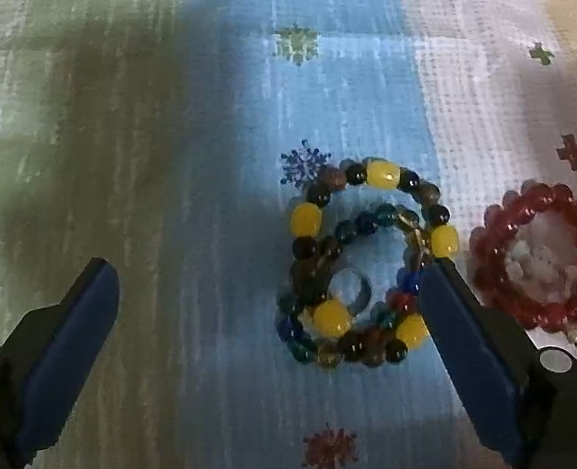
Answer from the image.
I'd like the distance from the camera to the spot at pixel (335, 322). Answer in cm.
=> 17.2
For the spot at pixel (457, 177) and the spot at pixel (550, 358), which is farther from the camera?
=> spot at pixel (457, 177)
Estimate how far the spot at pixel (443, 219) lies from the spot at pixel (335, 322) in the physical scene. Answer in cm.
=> 6.5
